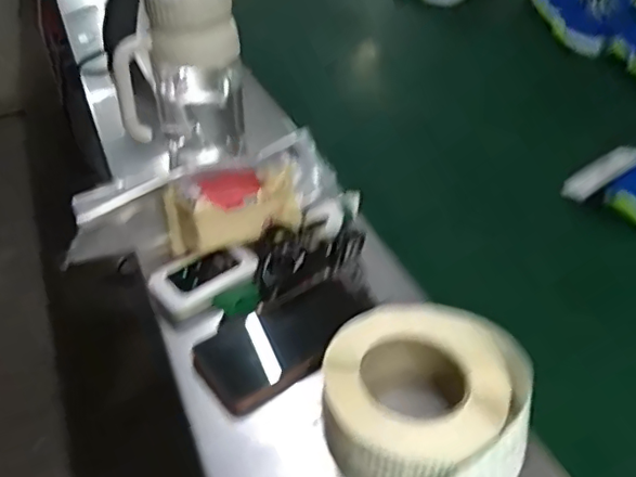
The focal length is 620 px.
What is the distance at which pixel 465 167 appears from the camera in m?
1.08

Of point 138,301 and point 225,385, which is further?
point 138,301

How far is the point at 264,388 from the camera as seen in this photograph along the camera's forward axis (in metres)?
0.49

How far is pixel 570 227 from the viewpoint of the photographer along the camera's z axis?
1.13 metres

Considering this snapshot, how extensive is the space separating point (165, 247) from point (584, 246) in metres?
0.82

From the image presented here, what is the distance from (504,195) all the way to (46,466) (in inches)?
41.49

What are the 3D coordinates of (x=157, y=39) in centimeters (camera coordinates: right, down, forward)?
(-16.8, -20.5, 64.6)

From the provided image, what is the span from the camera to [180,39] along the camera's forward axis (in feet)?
2.09

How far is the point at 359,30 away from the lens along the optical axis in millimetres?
1866

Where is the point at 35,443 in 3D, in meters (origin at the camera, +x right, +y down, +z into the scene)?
(-0.630, 0.457, 1.306)

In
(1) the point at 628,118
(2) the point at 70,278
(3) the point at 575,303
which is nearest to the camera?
(1) the point at 628,118

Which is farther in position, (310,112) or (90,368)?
(310,112)

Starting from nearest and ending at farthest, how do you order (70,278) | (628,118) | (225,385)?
1. (225,385)
2. (628,118)
3. (70,278)

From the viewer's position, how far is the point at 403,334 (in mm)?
491

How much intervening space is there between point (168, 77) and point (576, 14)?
0.72 m

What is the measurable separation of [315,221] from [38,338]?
1.24 meters

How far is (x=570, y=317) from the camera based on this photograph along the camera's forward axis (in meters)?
1.15

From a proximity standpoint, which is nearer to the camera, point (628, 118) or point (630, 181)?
point (630, 181)

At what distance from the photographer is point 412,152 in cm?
108.6

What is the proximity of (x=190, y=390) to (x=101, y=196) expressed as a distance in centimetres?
21.0

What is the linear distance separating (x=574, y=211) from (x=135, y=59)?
31.65 inches

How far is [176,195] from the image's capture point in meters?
0.59

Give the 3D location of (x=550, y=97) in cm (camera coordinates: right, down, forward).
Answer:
(39.0, -23.6, 108.3)
